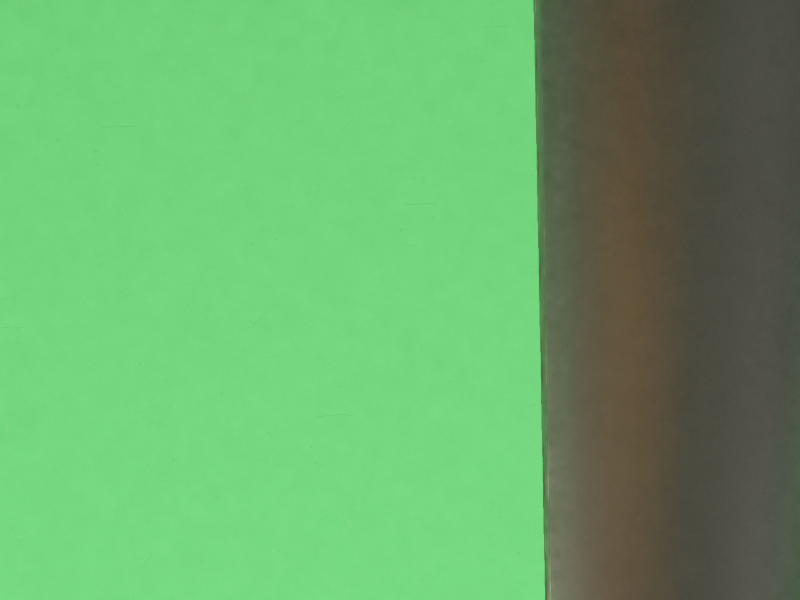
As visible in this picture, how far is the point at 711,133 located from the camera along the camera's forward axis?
0.614 meters

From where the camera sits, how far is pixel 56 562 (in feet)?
7.084

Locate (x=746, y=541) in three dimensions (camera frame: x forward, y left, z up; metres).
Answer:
(0.706, -0.092, -0.064)

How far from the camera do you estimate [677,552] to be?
2.311 ft

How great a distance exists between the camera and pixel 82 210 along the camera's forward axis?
2.479m

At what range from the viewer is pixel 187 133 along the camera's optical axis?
8.458ft

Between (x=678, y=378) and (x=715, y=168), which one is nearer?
(x=715, y=168)

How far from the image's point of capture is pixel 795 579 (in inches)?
28.80

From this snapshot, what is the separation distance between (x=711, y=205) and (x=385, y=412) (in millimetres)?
1706

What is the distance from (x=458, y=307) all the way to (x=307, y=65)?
37.1 cm

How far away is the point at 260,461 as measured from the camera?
226.7cm

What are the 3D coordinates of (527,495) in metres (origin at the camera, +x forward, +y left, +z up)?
(2.273, -0.109, -0.167)

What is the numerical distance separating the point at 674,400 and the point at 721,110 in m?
0.091

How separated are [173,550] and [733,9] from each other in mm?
1634

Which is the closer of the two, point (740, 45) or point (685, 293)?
point (740, 45)

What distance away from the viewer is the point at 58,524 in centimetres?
219.0

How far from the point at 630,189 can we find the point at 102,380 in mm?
1719

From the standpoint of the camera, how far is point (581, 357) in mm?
676

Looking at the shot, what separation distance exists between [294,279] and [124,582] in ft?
1.315

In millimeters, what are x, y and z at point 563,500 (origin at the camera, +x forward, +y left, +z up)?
(720, -44, -54)
